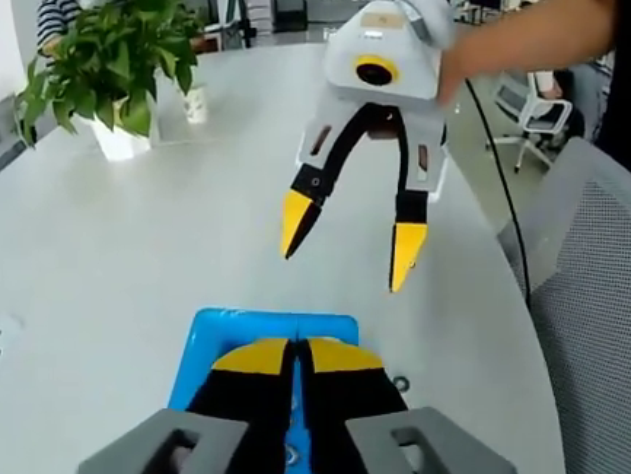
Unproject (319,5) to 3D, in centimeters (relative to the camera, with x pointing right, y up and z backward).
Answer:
(16.2, 426.9, -452.8)

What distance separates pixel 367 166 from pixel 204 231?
0.26 meters

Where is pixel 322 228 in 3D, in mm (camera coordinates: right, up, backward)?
(9, 10, -363)

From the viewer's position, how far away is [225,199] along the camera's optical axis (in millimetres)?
411

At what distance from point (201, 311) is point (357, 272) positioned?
0.16 m

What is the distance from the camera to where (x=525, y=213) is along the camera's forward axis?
1.021 feet

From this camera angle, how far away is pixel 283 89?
76.6cm

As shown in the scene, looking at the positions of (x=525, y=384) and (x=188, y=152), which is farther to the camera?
(x=188, y=152)

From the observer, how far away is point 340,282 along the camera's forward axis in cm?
30.6

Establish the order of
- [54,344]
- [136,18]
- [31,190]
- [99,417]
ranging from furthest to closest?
[31,190] > [136,18] > [54,344] > [99,417]

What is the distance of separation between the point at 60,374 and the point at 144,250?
190mm

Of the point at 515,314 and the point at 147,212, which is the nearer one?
the point at 515,314

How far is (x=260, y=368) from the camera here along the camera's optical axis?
89mm

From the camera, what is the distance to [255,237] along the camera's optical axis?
0.35 metres

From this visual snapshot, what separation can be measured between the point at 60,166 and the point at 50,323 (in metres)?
0.48

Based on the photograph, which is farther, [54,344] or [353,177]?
[353,177]

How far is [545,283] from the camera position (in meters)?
0.29

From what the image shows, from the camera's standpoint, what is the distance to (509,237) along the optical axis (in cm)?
33.4

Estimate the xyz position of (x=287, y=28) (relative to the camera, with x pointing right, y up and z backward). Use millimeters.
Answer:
(-474, 3947, -4863)

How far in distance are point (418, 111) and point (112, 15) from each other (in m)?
0.53

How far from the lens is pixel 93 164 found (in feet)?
1.69

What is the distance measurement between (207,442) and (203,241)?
32.3cm

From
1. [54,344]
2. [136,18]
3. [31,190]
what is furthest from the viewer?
[31,190]
